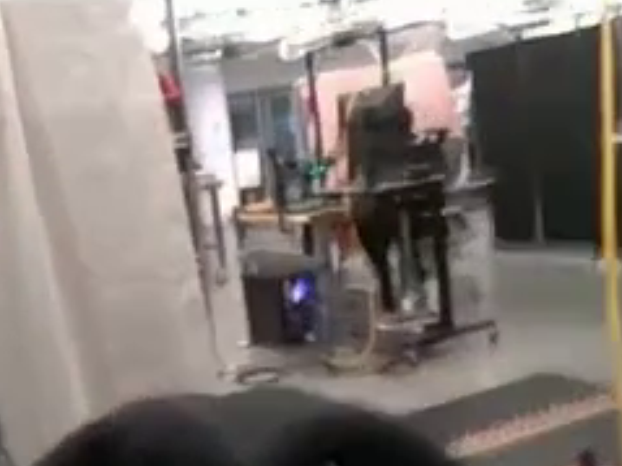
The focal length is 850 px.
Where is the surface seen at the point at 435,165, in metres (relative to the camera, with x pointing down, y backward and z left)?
(-0.330, -4.578, -0.595)

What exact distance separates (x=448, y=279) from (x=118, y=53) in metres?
2.839

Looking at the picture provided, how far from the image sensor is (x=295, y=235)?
4.666m

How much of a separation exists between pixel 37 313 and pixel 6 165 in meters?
0.349

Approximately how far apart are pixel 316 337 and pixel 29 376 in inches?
103.55

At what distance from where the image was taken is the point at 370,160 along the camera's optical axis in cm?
444.8

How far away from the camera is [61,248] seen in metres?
1.945

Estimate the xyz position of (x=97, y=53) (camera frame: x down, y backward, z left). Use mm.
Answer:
(-435, -2031, 517)

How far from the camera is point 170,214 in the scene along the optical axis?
213.7 cm

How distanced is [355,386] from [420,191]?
1118 mm

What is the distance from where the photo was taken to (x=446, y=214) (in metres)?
4.601

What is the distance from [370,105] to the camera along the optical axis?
4.475 m

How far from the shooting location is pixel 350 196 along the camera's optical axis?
4499 mm

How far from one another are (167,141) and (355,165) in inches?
95.03

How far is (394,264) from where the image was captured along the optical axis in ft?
14.925

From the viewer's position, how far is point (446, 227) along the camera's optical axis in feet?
15.068

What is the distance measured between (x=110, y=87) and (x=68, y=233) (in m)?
0.375

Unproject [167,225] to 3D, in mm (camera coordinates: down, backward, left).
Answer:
(-20, -2130, 364)
